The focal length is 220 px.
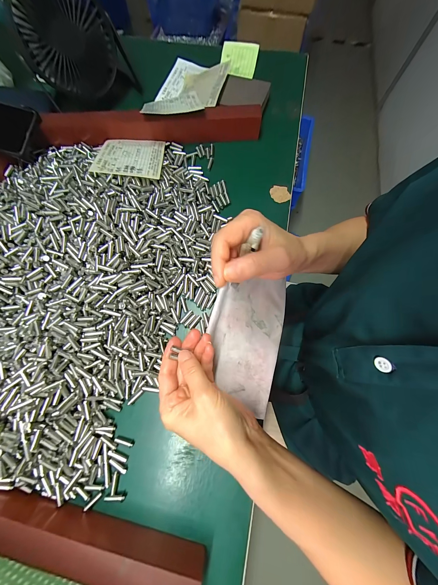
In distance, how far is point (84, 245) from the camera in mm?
262

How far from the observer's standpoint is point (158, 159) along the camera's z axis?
0.322 m

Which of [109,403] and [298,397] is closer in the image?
[109,403]

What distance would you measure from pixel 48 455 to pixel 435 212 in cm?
41.1

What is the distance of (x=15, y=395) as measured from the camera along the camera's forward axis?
22.7 centimetres

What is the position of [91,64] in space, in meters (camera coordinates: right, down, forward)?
(-0.191, -0.341, 0.328)

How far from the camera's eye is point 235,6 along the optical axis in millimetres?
1294

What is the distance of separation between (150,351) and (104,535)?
0.169m

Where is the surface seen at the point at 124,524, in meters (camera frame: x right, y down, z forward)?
(-0.096, 0.235, 0.222)

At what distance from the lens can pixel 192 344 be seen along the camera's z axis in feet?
0.756

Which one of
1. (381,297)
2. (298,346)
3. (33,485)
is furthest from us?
(298,346)

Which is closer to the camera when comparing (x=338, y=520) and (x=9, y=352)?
(x=338, y=520)

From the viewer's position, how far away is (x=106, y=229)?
0.871 ft

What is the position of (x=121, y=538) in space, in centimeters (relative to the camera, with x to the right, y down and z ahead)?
(-9.2, 23.1, 20.6)

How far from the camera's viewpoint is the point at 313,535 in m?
0.176

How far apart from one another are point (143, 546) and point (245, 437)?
0.147m

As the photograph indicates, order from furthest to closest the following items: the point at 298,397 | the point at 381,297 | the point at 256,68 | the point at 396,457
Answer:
1. the point at 256,68
2. the point at 298,397
3. the point at 381,297
4. the point at 396,457

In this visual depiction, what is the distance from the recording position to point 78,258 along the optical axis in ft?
0.861

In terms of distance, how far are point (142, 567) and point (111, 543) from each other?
3.5 cm

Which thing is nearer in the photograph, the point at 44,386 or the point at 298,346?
the point at 44,386

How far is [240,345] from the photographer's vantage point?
0.880 ft

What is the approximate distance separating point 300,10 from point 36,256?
1.576 m

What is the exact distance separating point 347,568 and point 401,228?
274mm
